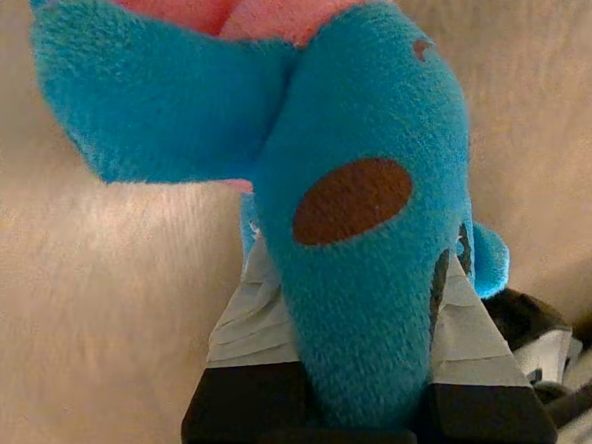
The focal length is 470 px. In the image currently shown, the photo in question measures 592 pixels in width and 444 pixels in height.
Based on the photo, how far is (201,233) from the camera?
1.892 ft

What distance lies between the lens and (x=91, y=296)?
54.2 centimetres

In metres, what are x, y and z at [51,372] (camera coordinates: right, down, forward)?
(-0.303, 0.187, 0.570)

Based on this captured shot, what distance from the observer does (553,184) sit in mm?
946

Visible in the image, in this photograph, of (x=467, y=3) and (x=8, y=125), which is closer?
(x=8, y=125)

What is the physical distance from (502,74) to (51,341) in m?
0.731

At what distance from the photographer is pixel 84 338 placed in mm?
567

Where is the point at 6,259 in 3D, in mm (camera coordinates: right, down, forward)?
(-294, 39, 471)

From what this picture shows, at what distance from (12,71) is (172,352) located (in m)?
0.413

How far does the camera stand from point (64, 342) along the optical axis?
1.823ft

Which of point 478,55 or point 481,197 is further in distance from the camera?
point 481,197

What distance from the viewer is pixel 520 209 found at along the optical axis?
94.0 centimetres

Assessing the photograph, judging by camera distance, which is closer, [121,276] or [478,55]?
[121,276]

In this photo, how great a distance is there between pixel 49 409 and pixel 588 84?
103.1cm

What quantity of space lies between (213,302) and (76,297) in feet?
0.587

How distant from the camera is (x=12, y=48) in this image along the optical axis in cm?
38.6

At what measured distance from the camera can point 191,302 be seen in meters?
0.625
